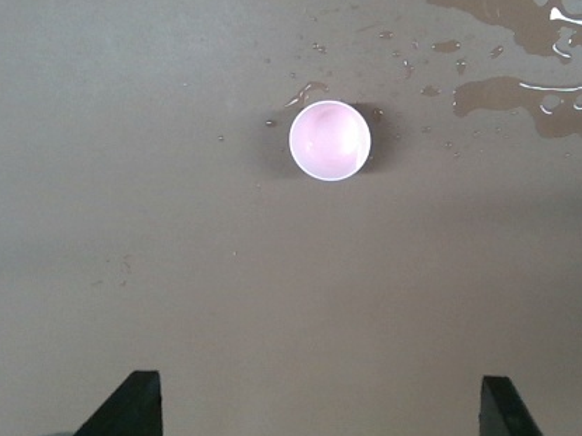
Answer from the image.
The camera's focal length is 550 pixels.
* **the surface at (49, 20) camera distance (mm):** 601
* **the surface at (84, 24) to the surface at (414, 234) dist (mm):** 424
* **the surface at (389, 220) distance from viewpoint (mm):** 613
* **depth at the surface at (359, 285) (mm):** 639
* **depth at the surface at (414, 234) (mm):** 614
